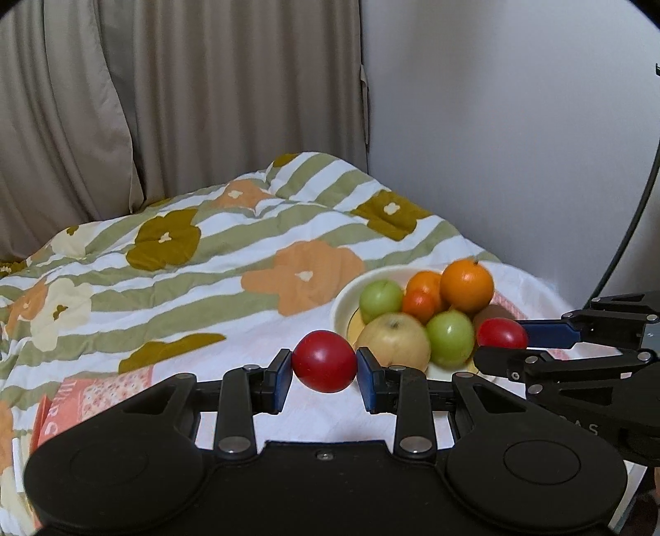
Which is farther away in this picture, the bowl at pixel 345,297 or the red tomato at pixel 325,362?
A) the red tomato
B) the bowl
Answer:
B)
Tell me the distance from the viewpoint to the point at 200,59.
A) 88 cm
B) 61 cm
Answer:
A)
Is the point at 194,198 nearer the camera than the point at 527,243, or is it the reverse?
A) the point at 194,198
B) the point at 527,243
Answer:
B)
